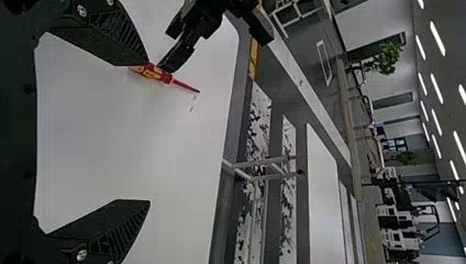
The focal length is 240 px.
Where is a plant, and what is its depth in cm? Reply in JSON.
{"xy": [386, 58], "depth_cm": 747.1}
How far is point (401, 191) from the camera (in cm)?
797.0
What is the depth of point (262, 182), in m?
2.257
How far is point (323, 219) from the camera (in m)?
1.231
